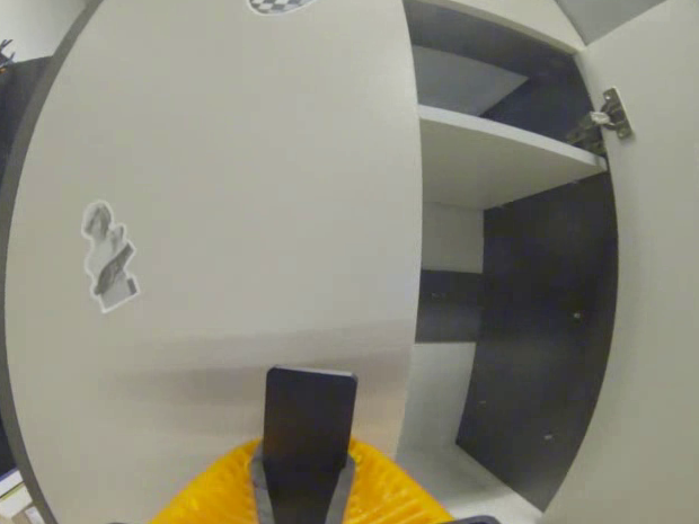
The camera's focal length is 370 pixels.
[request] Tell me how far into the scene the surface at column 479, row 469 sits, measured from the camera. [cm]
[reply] 46.2 centimetres
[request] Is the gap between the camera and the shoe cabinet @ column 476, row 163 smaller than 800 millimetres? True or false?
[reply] true
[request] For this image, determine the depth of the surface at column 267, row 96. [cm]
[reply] 18.1 centimetres
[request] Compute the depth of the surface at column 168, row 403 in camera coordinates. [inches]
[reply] 6.2 inches
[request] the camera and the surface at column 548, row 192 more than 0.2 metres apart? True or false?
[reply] true
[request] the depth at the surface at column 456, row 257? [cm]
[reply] 53.8 centimetres
